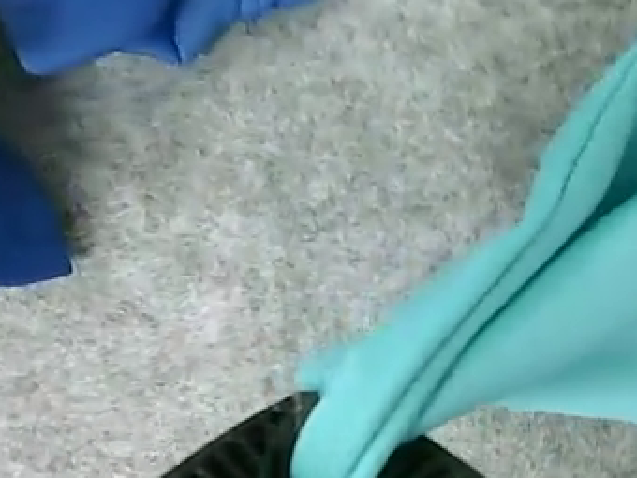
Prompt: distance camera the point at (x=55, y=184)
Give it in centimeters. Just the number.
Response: 21.1

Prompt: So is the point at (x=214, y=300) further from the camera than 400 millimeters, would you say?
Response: no

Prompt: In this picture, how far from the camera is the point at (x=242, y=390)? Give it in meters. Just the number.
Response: 0.215

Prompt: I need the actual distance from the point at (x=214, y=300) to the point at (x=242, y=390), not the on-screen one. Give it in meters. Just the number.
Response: 0.024

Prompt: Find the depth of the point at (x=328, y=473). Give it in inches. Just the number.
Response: 4.6

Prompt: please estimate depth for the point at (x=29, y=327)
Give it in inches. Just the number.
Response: 8.7

